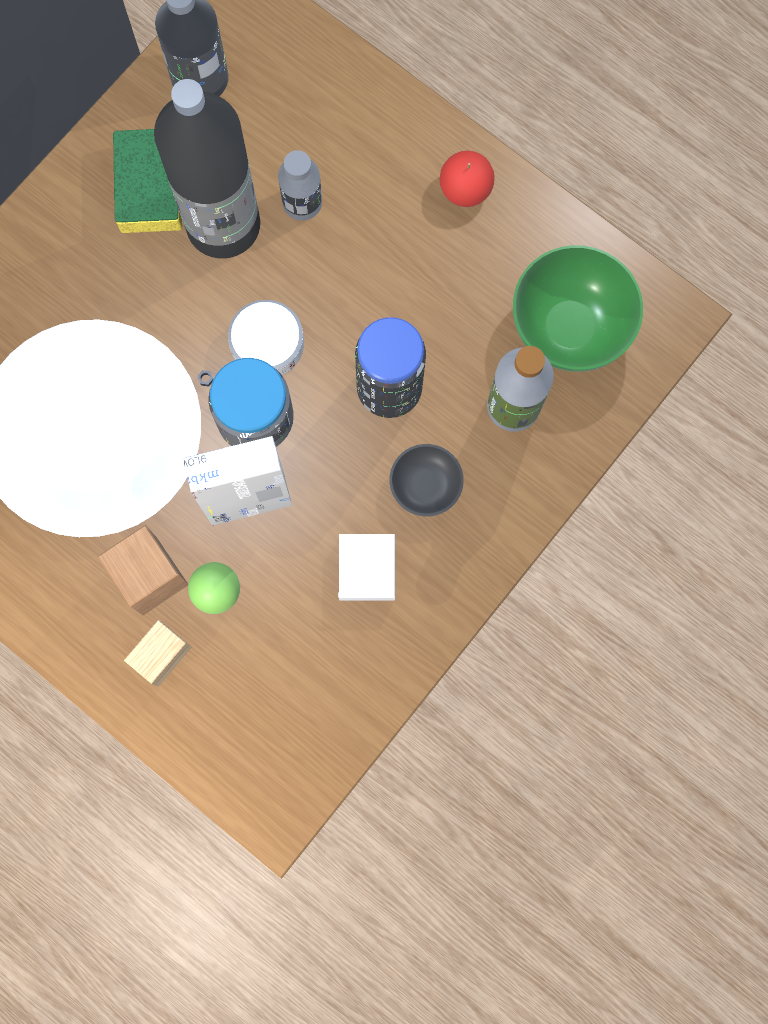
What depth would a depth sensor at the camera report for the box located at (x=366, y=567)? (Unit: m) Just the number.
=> 1.51
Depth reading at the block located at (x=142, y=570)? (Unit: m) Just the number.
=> 1.45
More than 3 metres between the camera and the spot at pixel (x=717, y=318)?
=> no
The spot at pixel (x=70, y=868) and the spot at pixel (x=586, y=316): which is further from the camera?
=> spot at pixel (x=70, y=868)
